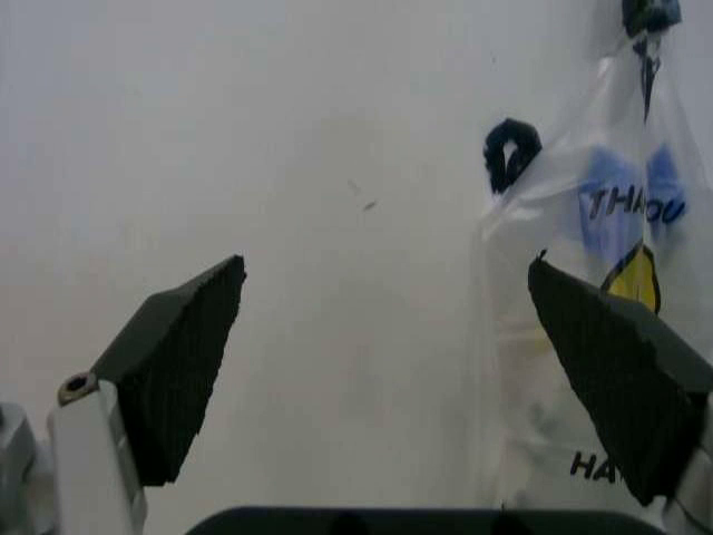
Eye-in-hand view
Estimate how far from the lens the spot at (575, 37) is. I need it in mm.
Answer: 339
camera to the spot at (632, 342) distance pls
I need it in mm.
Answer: 82
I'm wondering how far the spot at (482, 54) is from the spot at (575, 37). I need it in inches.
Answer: 3.7
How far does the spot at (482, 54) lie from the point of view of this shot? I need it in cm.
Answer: 32.8
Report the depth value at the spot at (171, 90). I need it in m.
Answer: 0.292
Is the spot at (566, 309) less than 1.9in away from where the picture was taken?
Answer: No.
